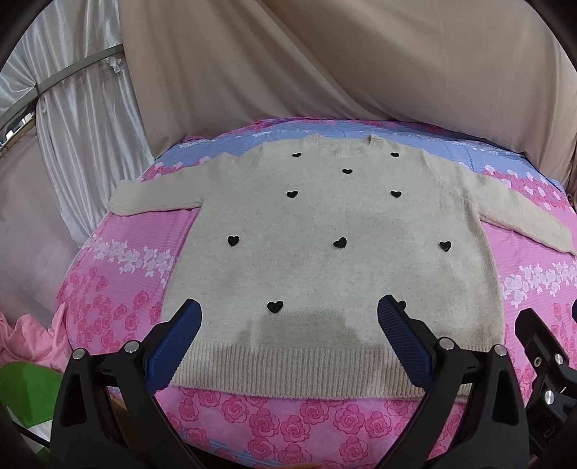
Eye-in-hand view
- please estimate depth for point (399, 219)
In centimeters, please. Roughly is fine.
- Roughly 32 centimeters
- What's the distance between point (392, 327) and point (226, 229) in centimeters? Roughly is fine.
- Roughly 31 centimeters
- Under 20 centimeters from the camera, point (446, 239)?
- No
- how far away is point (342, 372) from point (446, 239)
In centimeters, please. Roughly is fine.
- Roughly 25 centimeters
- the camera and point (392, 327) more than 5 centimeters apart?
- Yes
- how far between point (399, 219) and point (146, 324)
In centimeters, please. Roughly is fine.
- Roughly 43 centimeters
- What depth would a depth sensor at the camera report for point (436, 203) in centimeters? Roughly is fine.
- Roughly 33 centimeters
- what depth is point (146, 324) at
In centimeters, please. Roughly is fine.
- Roughly 27 centimeters
